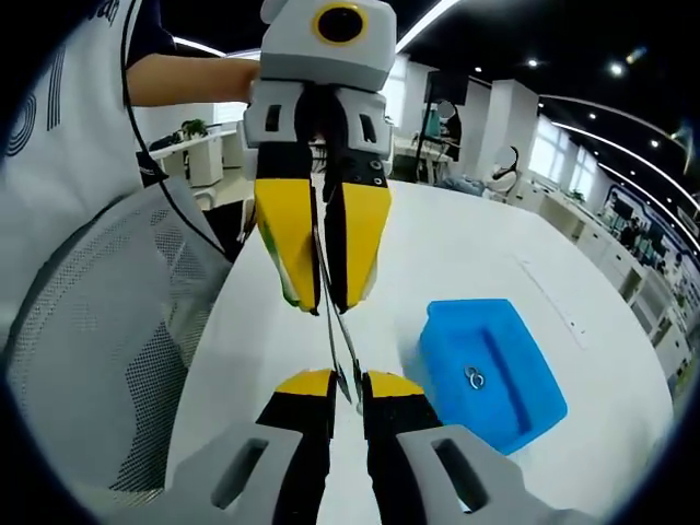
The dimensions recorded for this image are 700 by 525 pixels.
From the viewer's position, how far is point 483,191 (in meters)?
1.917

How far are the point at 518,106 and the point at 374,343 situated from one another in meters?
4.583

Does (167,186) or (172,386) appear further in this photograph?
(167,186)

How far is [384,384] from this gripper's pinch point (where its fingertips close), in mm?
40

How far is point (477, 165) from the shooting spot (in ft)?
11.781

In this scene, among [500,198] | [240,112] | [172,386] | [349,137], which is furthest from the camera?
[240,112]

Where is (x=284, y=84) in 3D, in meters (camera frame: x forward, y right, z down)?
(0.097, -0.038, -0.104)

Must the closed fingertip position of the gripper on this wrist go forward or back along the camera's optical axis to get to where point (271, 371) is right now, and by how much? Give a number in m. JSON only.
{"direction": "forward", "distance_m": 0.070}

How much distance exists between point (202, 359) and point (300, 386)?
172 millimetres

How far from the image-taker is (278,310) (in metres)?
0.259

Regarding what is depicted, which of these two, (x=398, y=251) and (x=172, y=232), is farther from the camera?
(x=398, y=251)

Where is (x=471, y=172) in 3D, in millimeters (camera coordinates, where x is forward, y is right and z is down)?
(3852, 2371, -1889)

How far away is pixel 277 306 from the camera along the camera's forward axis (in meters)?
0.262

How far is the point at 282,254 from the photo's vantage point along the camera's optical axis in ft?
0.231

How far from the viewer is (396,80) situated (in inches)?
120.17

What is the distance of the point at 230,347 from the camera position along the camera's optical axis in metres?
0.207

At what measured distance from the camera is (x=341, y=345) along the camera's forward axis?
0.231m

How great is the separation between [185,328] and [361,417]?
0.227m

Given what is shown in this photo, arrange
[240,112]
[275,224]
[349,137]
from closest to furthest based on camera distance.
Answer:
1. [275,224]
2. [349,137]
3. [240,112]

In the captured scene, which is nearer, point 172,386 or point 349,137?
point 349,137

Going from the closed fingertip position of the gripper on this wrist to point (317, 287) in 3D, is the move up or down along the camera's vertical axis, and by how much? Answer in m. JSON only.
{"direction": "up", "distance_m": 0.056}

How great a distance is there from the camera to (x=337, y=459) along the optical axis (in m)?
0.137

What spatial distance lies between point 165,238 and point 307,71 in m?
0.247

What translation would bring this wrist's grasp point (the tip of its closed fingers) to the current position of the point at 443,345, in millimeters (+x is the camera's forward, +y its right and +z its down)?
(62, 78, 7)

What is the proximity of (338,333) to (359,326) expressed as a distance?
2.6 cm

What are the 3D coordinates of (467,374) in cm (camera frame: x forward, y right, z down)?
(20.6, 12.3, 11.3)
